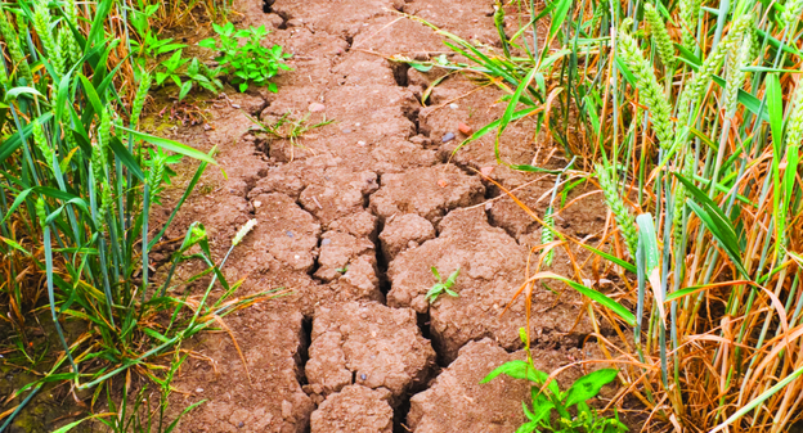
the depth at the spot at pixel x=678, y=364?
It's 82.2 cm away.
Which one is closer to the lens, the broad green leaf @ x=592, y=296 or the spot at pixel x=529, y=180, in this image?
The broad green leaf @ x=592, y=296 is closest.
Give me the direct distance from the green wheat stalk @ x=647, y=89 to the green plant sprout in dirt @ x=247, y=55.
Somewhere around 83.5 cm.
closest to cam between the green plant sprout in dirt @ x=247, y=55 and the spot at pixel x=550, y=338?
The spot at pixel x=550, y=338 is closest.
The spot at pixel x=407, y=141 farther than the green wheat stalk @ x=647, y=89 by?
Around 58.8 cm deeper.
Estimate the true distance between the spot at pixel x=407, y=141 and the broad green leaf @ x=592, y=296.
I'd say 54.2 cm.
